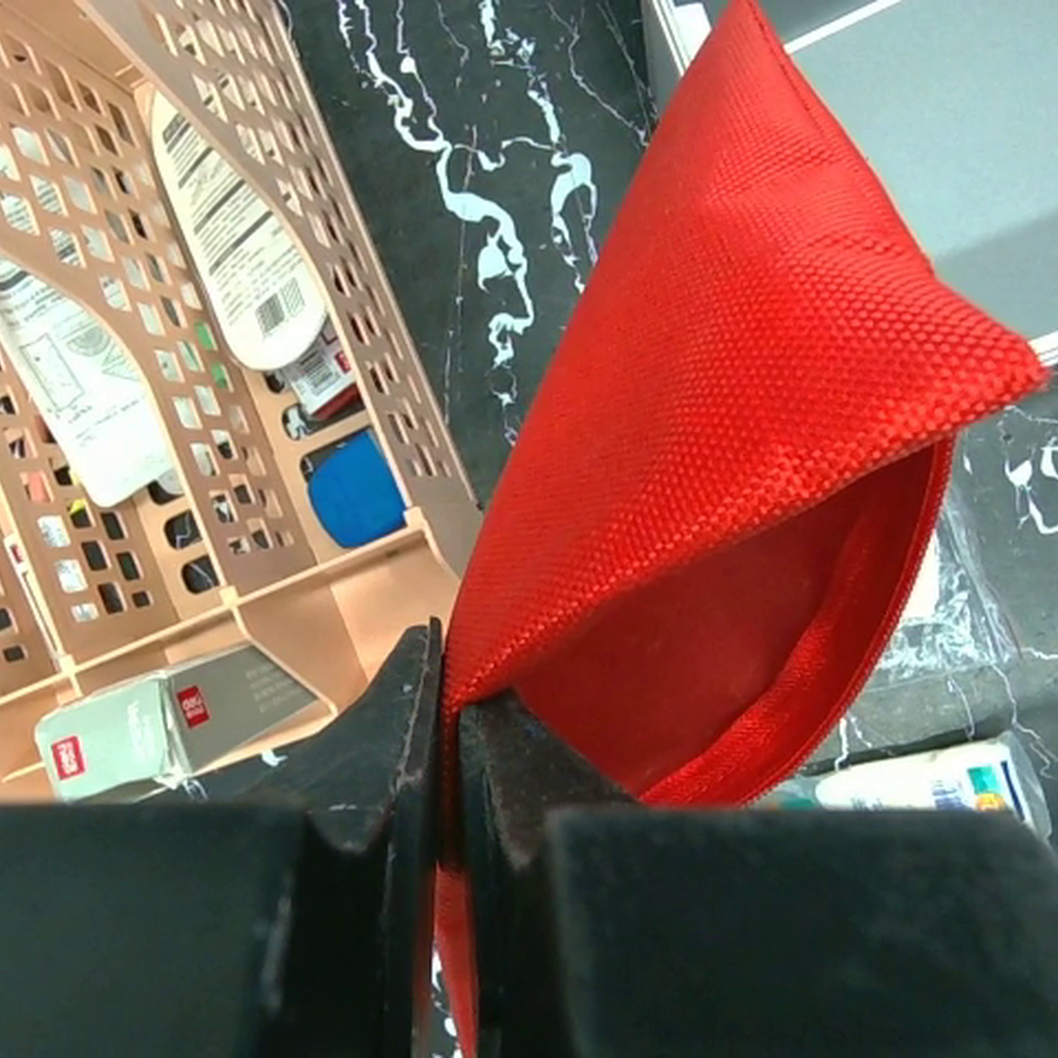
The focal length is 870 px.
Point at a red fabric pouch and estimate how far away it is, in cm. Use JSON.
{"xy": [713, 512], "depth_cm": 8.7}
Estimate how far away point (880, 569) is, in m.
0.135
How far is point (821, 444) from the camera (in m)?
0.081
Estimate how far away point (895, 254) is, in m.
0.092
